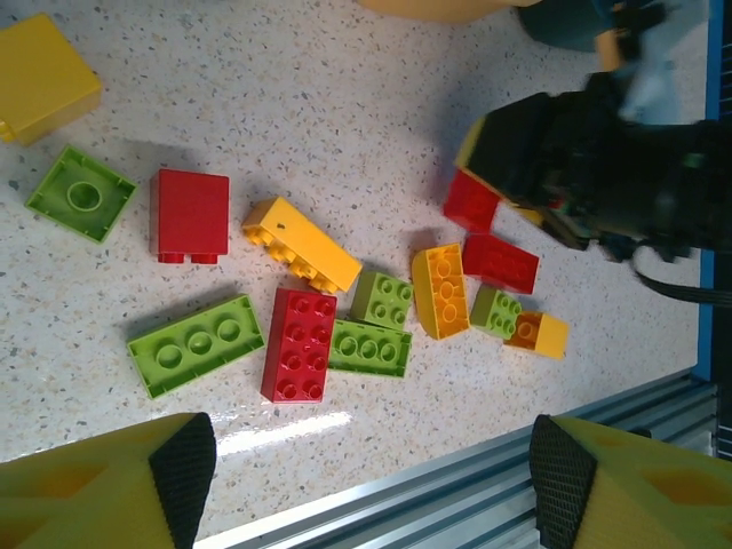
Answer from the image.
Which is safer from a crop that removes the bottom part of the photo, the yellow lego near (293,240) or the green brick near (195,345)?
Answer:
the yellow lego
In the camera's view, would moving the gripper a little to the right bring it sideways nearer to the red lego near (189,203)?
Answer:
no
